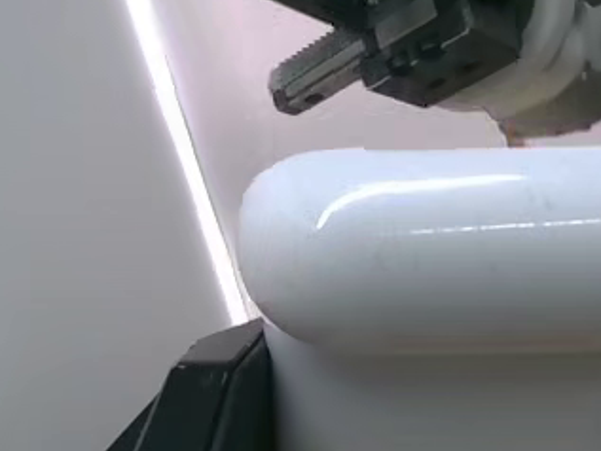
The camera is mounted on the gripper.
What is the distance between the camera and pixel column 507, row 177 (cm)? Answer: Pixel column 507, row 177 sits about 7.3 cm away.
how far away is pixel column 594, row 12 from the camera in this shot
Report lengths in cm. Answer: Around 23.3 cm.
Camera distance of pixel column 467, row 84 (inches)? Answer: 8.0 in or so.
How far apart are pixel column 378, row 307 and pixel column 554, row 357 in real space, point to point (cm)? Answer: About 2.3 cm, straight-line.
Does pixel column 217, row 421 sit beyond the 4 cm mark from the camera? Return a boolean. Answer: true
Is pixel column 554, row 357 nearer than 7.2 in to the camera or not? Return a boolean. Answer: true
